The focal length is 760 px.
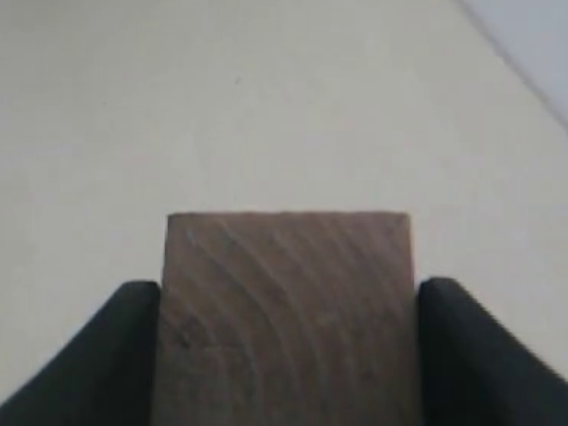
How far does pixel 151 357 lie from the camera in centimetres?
10.9

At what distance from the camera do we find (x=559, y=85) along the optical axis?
0.355m

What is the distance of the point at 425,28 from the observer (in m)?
0.399

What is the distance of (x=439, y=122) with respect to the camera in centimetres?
37.5

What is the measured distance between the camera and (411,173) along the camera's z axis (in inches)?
14.34

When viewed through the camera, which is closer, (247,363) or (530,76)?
(247,363)

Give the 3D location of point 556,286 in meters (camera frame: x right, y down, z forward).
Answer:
(0.118, 0.031, 0.338)

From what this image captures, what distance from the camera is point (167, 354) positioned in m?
0.109

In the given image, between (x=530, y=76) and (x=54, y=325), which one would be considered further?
(x=530, y=76)

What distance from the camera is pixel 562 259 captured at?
1.125 feet

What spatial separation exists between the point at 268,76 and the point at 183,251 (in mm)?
288

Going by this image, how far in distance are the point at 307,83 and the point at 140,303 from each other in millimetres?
292

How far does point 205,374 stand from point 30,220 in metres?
0.280

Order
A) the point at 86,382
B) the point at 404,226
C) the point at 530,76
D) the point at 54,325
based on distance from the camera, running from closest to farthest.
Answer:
the point at 86,382 → the point at 404,226 → the point at 54,325 → the point at 530,76

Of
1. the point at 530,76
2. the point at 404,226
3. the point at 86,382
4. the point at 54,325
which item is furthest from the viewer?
the point at 530,76

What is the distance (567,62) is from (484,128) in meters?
0.052

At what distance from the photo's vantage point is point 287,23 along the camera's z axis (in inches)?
15.95

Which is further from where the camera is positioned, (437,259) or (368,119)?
(368,119)

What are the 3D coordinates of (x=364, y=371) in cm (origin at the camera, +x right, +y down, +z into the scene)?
(0.9, 1.8, 9.1)

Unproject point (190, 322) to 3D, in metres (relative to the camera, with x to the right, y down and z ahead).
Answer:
(-0.013, 0.015, 0.110)

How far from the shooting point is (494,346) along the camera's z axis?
9.5cm

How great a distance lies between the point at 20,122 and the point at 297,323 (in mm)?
319

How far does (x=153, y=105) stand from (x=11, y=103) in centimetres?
7.5
